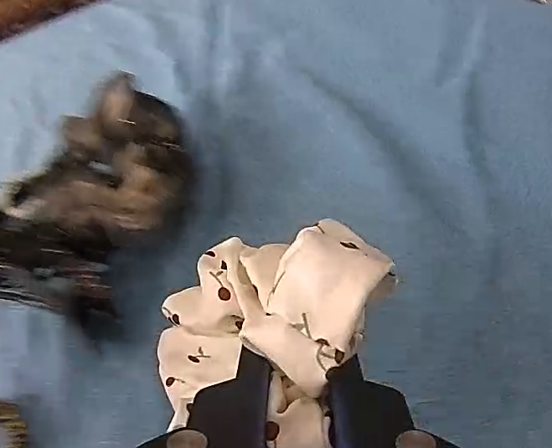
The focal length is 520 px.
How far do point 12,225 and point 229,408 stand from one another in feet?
0.879

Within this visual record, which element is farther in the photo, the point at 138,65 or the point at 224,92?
the point at 138,65

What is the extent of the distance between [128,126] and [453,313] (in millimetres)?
189

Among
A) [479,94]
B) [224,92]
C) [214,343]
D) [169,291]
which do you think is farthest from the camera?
[224,92]

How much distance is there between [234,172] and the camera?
0.282 metres

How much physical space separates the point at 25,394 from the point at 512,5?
0.383 meters

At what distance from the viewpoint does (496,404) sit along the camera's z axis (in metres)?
0.166

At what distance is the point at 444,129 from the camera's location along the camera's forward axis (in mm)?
256

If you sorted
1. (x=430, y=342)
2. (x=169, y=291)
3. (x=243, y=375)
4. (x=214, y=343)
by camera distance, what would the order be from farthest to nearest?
(x=169, y=291) → (x=430, y=342) → (x=214, y=343) → (x=243, y=375)

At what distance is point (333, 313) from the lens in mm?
108

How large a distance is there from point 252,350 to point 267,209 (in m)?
0.149

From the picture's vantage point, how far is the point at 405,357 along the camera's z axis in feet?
0.623

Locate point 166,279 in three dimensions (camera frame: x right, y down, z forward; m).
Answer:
(-0.054, 0.027, 0.248)

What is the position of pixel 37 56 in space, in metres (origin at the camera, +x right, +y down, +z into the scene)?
(-0.241, -0.166, 0.456)

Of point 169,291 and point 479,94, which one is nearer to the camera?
point 169,291

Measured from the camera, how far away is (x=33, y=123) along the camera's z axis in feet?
1.235

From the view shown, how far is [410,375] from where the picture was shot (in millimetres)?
185

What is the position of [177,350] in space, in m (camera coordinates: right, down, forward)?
(-0.025, 0.032, 0.127)

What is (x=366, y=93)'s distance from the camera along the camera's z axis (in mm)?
290

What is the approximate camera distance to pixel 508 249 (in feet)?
0.669

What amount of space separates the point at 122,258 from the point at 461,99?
0.670ft

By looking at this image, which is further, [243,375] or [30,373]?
[30,373]

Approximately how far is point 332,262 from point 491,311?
108 mm
